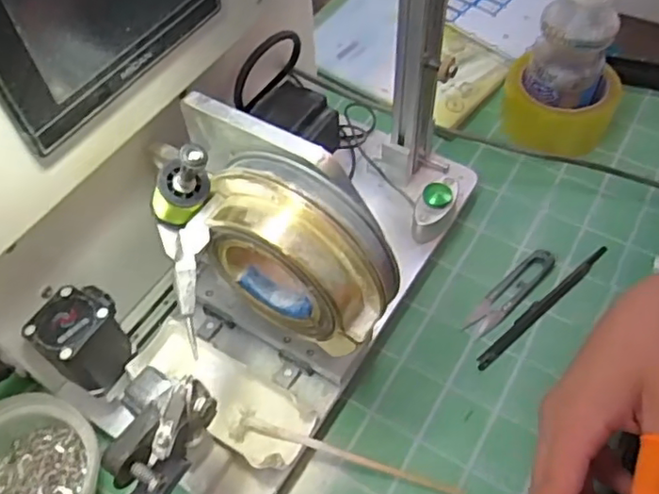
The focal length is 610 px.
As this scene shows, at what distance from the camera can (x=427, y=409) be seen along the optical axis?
44.7 cm

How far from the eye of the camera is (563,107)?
547 mm

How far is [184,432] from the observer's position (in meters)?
0.318

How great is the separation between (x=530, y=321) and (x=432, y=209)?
116mm

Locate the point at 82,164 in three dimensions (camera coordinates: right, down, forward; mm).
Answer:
(-130, -43, 319)

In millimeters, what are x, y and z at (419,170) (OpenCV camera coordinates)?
(80, -69, 544)

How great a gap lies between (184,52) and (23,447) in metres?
0.286

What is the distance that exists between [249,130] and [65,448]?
252mm

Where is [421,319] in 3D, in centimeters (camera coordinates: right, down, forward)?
(7.3, 5.7, 48.3)

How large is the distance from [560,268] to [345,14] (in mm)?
368

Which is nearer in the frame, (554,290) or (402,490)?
(402,490)

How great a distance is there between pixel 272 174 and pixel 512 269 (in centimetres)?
26.8

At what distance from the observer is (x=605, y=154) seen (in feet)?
1.884

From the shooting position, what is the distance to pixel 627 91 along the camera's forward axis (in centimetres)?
61.0

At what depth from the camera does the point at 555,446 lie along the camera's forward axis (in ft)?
1.107

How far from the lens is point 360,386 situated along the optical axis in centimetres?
45.2

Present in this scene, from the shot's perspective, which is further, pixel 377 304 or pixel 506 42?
pixel 506 42

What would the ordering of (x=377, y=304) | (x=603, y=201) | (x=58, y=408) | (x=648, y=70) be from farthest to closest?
1. (x=648, y=70)
2. (x=603, y=201)
3. (x=58, y=408)
4. (x=377, y=304)

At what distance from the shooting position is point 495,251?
0.517 m

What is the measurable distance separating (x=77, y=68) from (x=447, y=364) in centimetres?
32.6

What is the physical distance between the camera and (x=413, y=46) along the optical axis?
1.369 feet

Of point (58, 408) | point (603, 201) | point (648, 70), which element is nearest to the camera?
point (58, 408)

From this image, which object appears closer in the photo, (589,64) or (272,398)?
(272,398)
